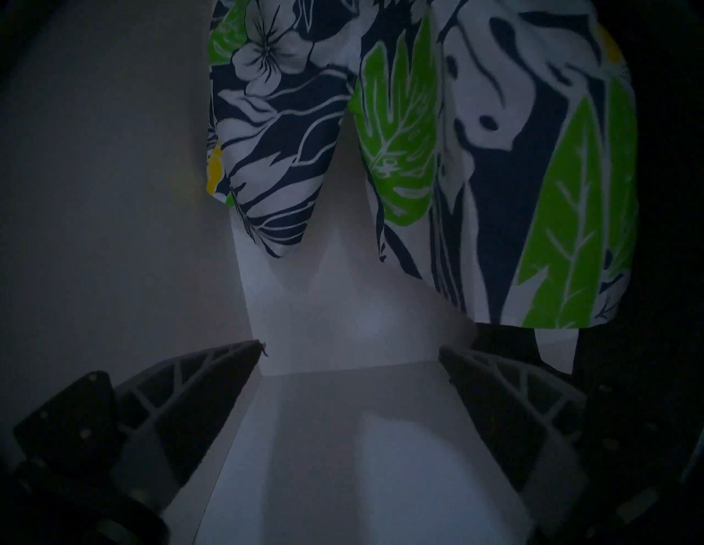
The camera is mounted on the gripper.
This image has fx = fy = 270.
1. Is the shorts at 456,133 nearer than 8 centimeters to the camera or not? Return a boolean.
false
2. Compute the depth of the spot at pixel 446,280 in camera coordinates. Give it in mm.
213 millimeters
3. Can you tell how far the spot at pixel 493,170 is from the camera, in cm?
14.7 centimeters
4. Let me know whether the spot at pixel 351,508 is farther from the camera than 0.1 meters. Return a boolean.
true
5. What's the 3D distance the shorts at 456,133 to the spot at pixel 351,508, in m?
0.410 meters
